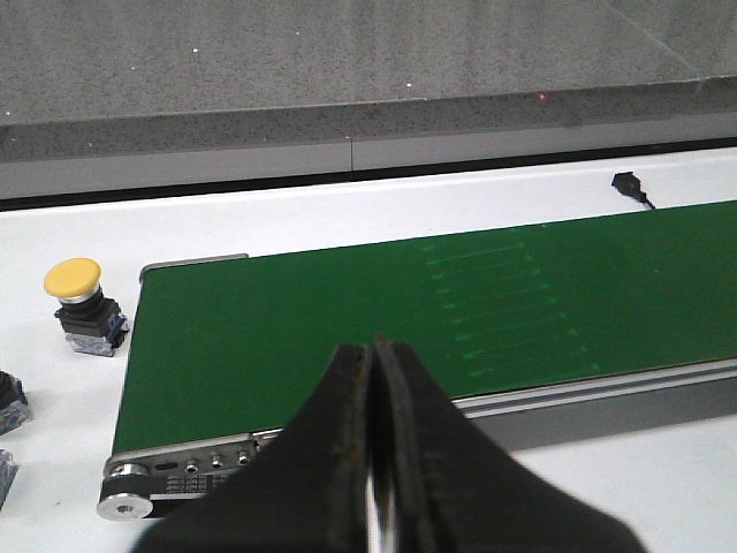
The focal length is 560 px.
the yellow button seen at (75,277) breadth ... 4 centimeters.
the small black connector seen at (625,183) depth ... 60 centimeters.
the yellow button seen at (75,277) camera depth ... 41 centimeters.
direct distance the green conveyor belt seen at (554,302)–the yellow button seen at (75,277) ... 34 centimeters.
